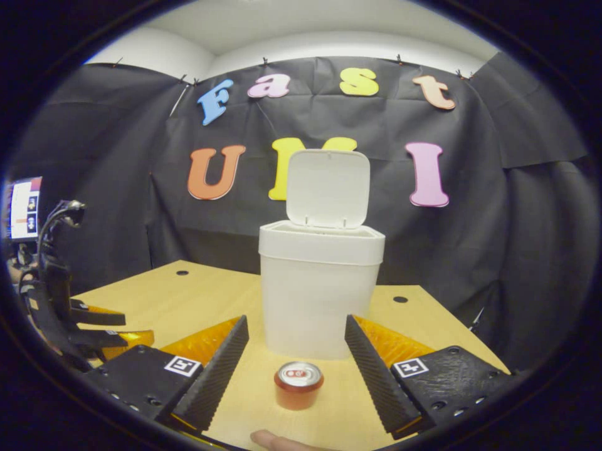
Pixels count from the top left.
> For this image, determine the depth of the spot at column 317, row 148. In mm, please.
roughly 776 mm
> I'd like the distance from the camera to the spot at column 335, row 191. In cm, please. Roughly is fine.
roughly 45 cm
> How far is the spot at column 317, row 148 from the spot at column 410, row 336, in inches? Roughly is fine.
roughly 32 in
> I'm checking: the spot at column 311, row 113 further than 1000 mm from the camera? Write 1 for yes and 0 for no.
0
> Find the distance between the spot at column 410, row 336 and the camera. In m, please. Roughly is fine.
roughly 0.38 m
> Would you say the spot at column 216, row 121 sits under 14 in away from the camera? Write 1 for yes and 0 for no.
0
